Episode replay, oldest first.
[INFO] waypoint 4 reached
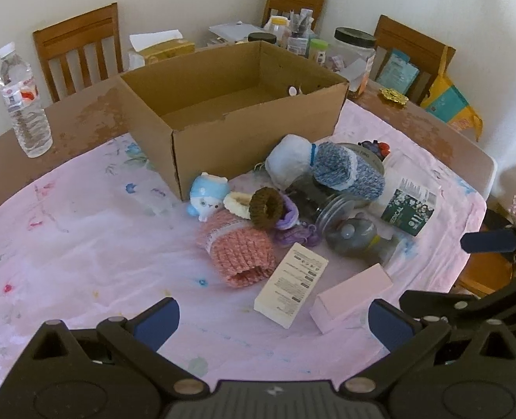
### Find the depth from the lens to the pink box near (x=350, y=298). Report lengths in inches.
9.7 in

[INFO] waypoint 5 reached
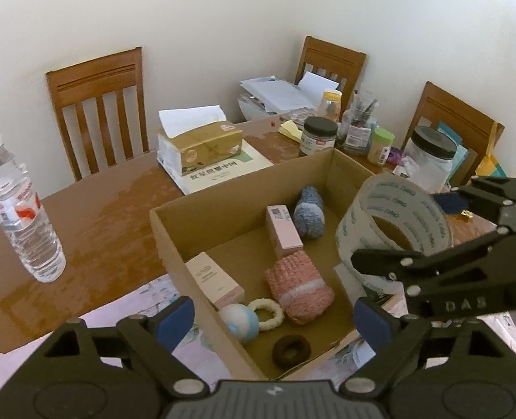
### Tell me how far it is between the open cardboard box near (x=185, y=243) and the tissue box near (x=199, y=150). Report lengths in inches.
7.6 in

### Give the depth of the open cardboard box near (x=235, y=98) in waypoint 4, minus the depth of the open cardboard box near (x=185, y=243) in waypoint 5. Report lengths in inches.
7.1 in

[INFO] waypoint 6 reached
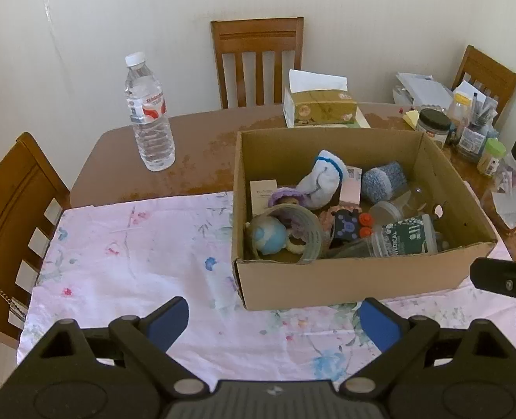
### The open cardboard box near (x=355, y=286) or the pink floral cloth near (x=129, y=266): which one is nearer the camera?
The open cardboard box

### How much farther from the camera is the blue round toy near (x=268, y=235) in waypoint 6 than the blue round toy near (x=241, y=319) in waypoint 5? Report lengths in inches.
2.8 in

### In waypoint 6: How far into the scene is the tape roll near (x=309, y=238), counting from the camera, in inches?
13.5 in

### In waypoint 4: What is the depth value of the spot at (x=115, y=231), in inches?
12.6 in

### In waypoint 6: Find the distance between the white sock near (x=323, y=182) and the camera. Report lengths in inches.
14.6 in

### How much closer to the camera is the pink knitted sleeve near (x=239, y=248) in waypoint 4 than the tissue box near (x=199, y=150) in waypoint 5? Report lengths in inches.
8.2 in

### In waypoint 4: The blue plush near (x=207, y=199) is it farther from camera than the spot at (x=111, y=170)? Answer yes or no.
No

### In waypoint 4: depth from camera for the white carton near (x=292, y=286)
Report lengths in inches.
10.5 in

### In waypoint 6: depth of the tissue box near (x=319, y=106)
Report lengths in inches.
21.0 in

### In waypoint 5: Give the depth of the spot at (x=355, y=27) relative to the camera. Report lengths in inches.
45.8 in

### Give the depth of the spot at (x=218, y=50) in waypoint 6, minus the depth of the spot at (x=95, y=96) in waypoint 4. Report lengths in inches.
21.7 in

